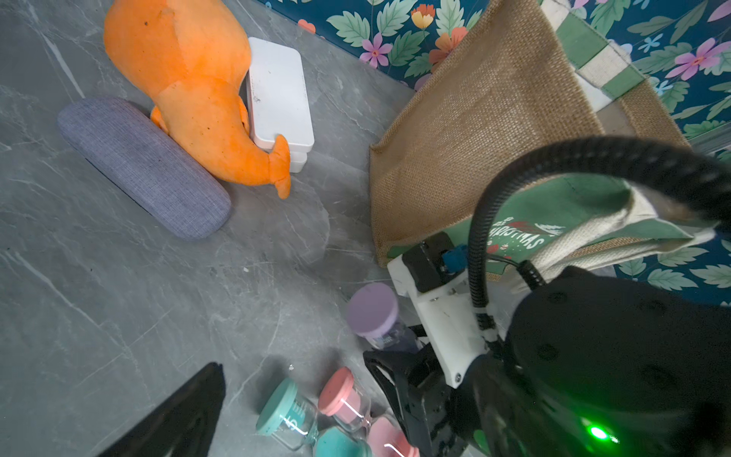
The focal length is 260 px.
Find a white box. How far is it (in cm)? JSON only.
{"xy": [275, 81], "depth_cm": 29.8}
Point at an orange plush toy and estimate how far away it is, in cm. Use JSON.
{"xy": [176, 45], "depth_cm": 22.6}
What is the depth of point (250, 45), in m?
0.299
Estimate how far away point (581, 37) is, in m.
0.268
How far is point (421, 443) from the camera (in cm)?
17.4
